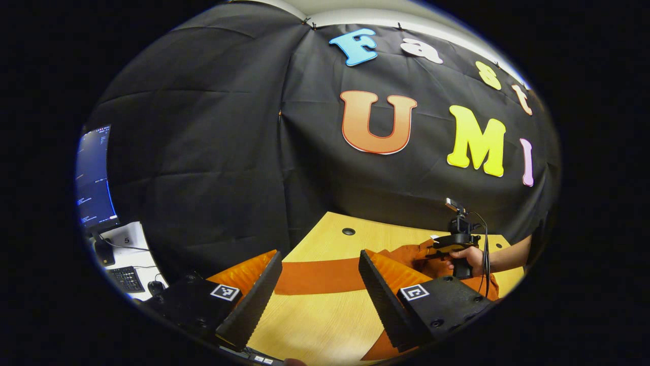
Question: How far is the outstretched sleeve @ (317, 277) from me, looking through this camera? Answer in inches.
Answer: Approximately 13.9 in.

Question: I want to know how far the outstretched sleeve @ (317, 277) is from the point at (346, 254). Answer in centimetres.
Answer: Looks like 14.0 cm.

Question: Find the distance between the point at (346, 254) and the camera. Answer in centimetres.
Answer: Looks like 46.0 cm.

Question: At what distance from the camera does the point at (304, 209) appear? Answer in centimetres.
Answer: About 79.8 cm from the camera.

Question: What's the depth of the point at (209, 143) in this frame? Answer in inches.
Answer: That's 19.7 in.

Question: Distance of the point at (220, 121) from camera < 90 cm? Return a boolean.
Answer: true

